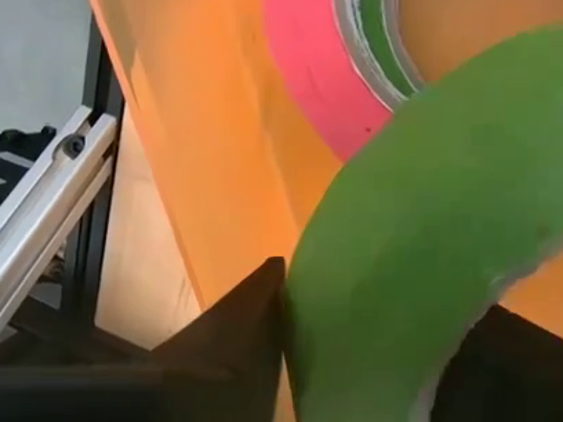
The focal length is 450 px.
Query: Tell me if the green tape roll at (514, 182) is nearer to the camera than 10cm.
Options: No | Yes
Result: Yes
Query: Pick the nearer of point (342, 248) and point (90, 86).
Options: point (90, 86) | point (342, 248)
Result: point (342, 248)
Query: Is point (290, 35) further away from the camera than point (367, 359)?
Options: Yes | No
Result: Yes
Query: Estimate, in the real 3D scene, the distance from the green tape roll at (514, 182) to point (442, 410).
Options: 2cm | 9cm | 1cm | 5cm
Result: 5cm
